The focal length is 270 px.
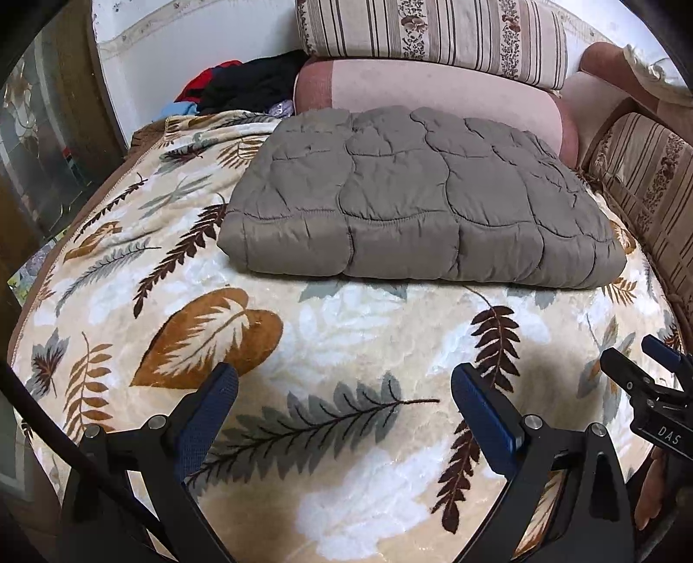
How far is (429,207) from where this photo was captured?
0.21m

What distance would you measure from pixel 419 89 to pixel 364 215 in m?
0.50

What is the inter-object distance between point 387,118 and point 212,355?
359 millimetres

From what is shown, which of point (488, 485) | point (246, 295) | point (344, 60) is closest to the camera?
point (488, 485)

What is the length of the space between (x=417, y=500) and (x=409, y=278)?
0.20 meters

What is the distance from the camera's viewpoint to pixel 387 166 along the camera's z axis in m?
0.24

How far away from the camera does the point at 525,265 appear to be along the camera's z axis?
229 mm

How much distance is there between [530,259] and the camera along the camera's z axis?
22.3 cm

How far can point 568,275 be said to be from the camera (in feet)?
0.76

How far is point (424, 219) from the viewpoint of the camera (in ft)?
0.69

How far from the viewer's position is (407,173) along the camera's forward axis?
229 millimetres

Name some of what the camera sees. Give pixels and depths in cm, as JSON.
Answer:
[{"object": "pink bolster", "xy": [433, 86], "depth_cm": 46.4}, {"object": "leaf-patterned blanket", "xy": [355, 329], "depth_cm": 24.7}]

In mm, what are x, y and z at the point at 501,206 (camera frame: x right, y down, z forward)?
(143, -76, 205)

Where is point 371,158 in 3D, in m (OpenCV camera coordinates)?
(0.028, -0.135, 0.251)

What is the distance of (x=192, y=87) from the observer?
581 millimetres

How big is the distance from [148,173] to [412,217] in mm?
631

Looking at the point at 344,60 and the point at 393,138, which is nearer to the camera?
the point at 393,138

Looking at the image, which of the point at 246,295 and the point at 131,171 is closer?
the point at 246,295
